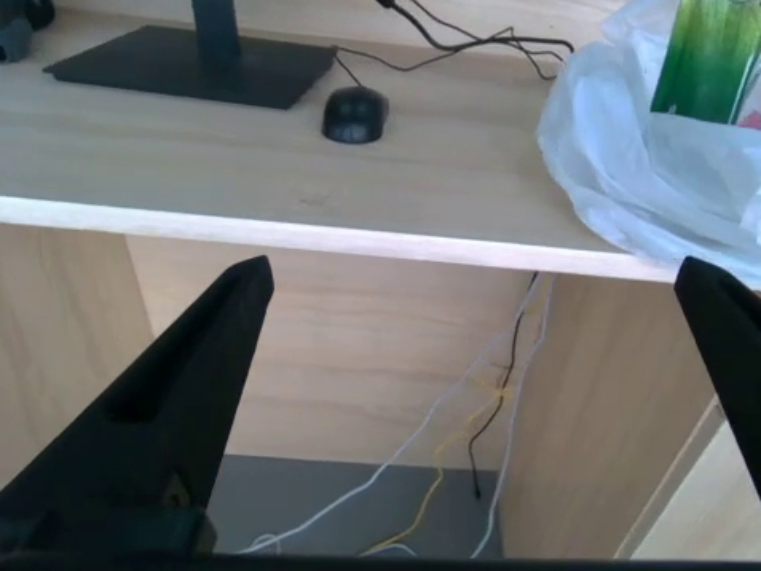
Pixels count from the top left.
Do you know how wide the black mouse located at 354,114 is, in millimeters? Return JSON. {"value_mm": 48}
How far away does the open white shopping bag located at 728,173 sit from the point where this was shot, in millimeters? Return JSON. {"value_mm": 250}
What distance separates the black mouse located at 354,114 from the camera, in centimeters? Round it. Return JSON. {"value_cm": 40}
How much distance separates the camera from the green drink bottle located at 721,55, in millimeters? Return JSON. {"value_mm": 318}
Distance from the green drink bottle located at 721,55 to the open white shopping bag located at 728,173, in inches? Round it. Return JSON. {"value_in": 5}
